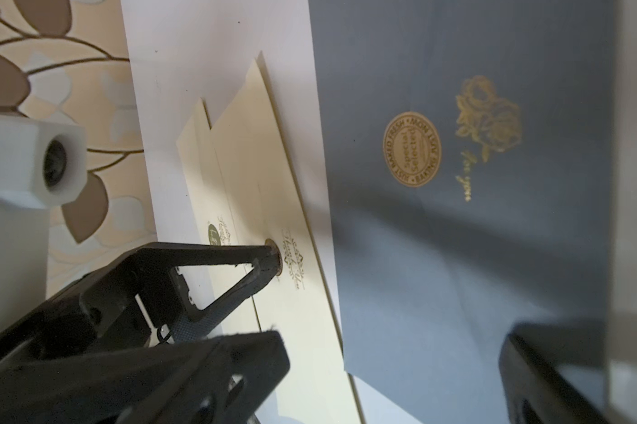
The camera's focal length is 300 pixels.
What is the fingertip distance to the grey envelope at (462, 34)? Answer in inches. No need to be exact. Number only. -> 4
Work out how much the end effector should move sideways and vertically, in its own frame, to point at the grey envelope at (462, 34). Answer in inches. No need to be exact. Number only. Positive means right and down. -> 1, -3
